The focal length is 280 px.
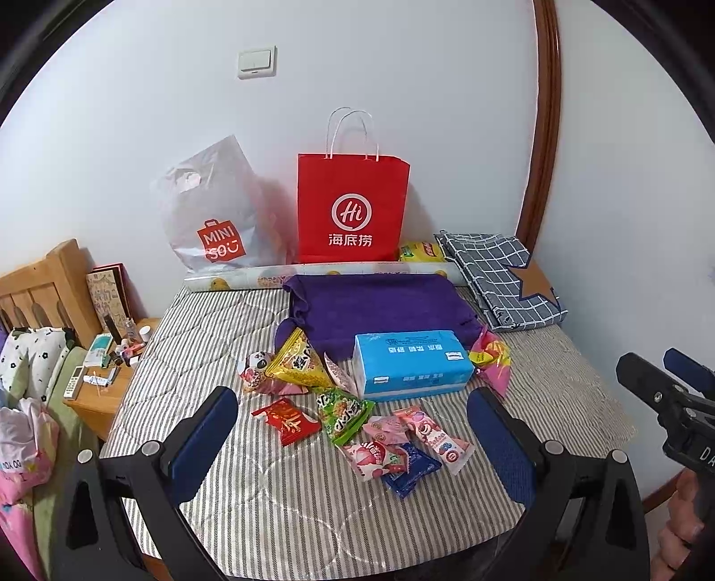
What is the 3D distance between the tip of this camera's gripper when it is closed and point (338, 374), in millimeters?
222

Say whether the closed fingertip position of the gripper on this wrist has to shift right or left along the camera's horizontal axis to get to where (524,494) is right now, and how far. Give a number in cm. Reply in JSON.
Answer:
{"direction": "right", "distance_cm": 5.1}

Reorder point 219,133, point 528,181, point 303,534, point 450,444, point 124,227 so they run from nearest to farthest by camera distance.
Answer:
point 303,534 → point 450,444 → point 219,133 → point 124,227 → point 528,181

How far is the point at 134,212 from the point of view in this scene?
54.5cm

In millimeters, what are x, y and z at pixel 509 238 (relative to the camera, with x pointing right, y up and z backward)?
(454, 211, -690)

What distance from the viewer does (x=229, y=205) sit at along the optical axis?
0.467 metres

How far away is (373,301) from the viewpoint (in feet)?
1.816

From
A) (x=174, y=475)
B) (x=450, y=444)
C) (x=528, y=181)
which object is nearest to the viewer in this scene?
(x=174, y=475)

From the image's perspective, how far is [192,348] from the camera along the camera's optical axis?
1.372 ft

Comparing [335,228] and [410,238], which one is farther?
[410,238]

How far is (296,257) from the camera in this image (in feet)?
2.219

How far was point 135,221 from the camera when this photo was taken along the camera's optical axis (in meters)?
0.560

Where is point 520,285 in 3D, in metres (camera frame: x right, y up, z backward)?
(0.418, 0.062, -0.595)

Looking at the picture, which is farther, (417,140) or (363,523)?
(417,140)

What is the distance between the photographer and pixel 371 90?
1.610 ft

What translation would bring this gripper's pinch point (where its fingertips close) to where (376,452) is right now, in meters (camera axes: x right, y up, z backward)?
(0.025, -0.118, -0.136)

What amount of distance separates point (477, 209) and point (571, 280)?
0.351m

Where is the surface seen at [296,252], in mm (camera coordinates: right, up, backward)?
(-144, 148, -680)

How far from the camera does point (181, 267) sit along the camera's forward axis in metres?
0.674

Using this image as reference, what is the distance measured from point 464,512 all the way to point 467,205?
739 millimetres

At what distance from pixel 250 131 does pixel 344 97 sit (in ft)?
0.758

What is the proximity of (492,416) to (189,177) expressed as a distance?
54.8cm

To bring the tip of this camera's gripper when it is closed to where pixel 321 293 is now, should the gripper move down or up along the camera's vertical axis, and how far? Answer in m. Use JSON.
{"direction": "up", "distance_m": 0.069}

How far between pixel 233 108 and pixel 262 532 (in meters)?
0.768

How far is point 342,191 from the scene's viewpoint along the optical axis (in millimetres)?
532

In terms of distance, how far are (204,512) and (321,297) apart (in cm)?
43.7
